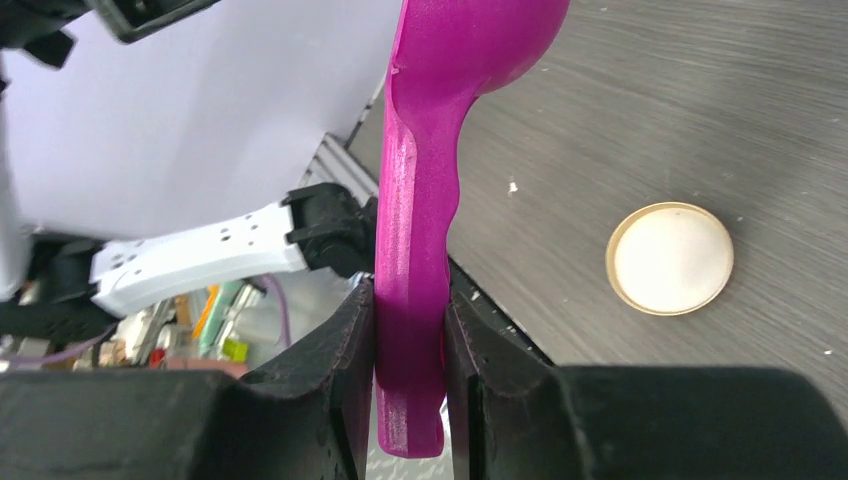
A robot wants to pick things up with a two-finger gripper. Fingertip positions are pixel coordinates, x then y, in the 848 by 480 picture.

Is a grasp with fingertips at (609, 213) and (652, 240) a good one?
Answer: Yes

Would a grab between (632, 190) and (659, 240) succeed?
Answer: Yes

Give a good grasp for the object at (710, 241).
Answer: [[666, 329], [678, 252]]

